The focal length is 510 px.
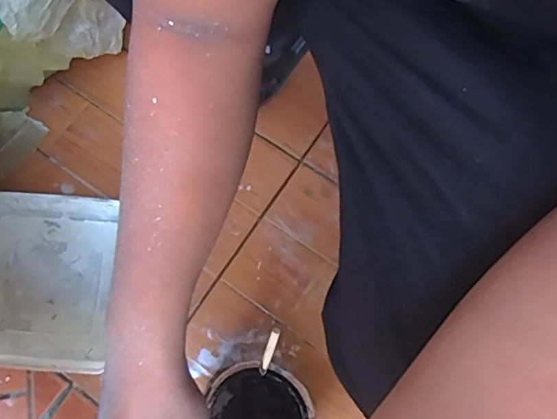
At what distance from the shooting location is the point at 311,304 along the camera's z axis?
668 millimetres

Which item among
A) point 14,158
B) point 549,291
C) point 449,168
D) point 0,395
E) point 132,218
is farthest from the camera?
point 14,158

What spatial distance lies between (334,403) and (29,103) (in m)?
0.570

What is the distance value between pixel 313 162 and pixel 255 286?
191 millimetres

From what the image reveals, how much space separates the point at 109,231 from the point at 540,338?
55.1 cm

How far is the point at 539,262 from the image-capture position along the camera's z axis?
0.225m

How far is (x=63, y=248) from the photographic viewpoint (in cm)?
63.7

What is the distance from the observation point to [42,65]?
2.062 ft

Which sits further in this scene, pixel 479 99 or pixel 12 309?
pixel 12 309

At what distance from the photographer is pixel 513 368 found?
19.4cm

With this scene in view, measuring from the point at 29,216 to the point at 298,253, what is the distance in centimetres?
35.7

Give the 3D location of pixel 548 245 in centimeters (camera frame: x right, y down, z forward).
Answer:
(11.0, 1.4, 23.0)

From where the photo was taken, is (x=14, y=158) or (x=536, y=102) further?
(x=14, y=158)

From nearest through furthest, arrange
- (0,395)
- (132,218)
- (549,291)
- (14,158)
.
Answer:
1. (549,291)
2. (132,218)
3. (0,395)
4. (14,158)

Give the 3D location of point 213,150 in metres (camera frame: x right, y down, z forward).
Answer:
(-0.044, -0.040, 0.338)

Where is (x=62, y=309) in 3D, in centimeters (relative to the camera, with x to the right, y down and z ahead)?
(-26.7, 12.4, 61.5)

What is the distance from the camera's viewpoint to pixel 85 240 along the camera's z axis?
64.3 cm

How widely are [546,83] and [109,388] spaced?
12.91 inches

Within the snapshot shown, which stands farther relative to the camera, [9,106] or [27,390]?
[9,106]

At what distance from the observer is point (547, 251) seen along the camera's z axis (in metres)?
0.228

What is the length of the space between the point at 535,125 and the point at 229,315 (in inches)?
17.23

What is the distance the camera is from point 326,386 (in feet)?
2.106

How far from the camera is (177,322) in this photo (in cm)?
33.3
